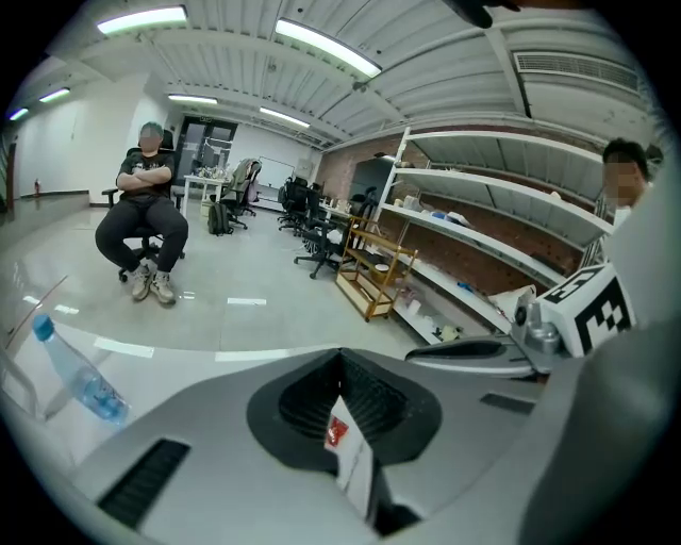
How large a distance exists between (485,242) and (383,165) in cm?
176.2

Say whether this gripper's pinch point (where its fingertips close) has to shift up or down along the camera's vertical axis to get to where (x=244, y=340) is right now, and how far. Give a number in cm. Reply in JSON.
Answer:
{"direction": "down", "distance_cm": 35.3}

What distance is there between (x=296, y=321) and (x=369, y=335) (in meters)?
0.592

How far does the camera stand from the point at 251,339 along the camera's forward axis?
2.772 feet

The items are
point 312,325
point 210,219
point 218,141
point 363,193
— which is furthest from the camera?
point 218,141

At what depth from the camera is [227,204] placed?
2.111m

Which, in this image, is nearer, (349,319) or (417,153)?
(349,319)

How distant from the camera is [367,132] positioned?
306.8cm

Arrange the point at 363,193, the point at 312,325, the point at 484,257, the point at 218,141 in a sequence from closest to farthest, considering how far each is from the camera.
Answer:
the point at 312,325 → the point at 484,257 → the point at 363,193 → the point at 218,141

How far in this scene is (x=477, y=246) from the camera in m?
1.356

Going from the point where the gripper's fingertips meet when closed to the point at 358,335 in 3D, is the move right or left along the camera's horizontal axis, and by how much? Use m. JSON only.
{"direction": "right", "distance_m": 0.145}

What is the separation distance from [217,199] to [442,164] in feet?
10.202

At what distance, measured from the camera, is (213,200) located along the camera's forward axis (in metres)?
2.099

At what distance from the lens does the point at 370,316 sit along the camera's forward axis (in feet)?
4.455

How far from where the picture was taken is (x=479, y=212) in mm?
1311

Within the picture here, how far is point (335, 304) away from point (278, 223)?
127.56 inches

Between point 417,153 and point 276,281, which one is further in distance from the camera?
point 417,153

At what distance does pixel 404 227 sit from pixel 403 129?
1.833 metres

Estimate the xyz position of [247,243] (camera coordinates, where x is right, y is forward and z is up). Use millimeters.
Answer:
(-1297, 2086, 397)

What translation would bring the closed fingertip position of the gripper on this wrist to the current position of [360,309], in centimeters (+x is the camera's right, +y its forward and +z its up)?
(19.4, 135.0, -30.4)

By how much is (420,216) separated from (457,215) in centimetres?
31.8

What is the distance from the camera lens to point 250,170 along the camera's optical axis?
7.143ft

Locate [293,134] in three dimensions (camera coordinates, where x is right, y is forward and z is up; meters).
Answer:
(-1.338, 3.789, 4.038)

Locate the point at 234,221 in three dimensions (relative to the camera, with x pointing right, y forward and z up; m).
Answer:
(-1.832, 2.474, 0.868)

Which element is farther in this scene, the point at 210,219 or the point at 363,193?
the point at 363,193

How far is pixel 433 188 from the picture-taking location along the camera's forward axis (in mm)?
1558

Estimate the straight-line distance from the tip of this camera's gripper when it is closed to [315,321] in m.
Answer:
1.141
